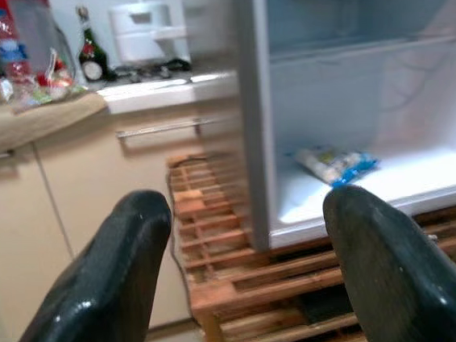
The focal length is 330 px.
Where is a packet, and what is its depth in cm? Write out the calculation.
Location: (336, 164)
Endpoints: (296, 161), (368, 173)
Size in the image = √((368 - 296)² + (173 - 161)²) = 73 px
True size ≈ 11.4 cm
Depth = focal length × true size / size in the image = 330 × 11.4 / 73 = 51.5 cm
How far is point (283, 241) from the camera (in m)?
0.43
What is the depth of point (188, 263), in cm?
43.8
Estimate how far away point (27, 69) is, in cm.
80.8
